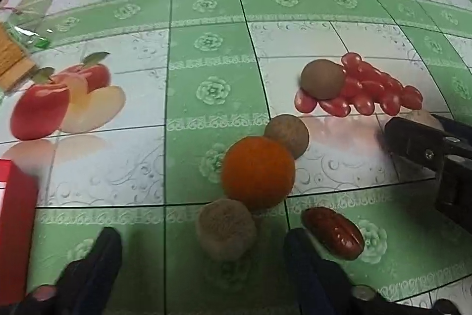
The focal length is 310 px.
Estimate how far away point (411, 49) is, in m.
0.19
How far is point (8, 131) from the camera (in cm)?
18.1
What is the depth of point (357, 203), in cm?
13.8
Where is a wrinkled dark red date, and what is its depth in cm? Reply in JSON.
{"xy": [337, 233], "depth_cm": 11.8}
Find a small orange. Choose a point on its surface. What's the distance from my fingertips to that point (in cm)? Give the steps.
Where the fingertips would meet: pixel (203, 231), depth ≈ 13.1 cm
Small orange: pixel (257, 173), depth ≈ 12.1 cm
Ahead = object depth - fingertip depth = 12.1 - 13.1 = -1.0 cm
Right of the fingertips ≈ 2.2 cm
Down from the fingertips ≈ -2.6 cm
Distance = sqrt(ahead^2 + right^2 + down^2) = sqrt((-1.0)^2 + 2.2^2 + (-2.6)^2) = 3.5 cm
